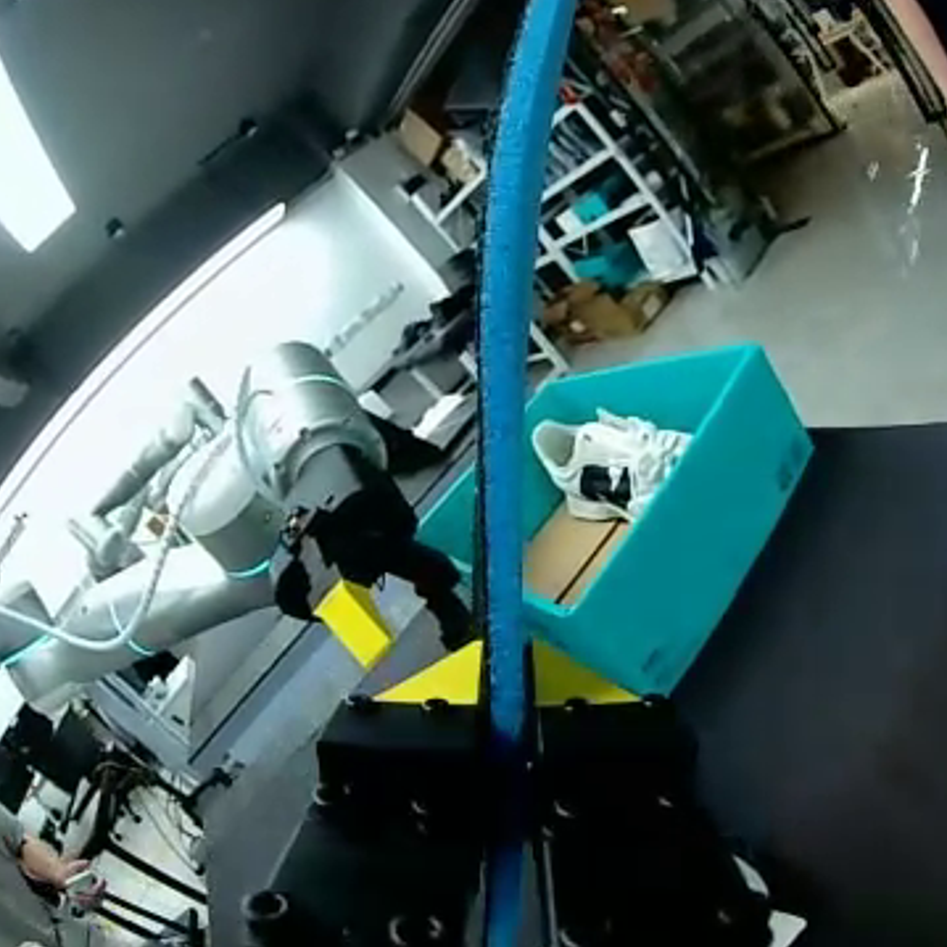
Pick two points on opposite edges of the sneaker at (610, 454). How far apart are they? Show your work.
Physical span ≈ 11.9 cm
Endpoints: (610, 415), (610, 518)
Span in pixels = 518 − 415 = 103 px
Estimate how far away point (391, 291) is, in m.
4.526
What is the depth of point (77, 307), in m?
3.470
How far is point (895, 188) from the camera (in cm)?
237.5
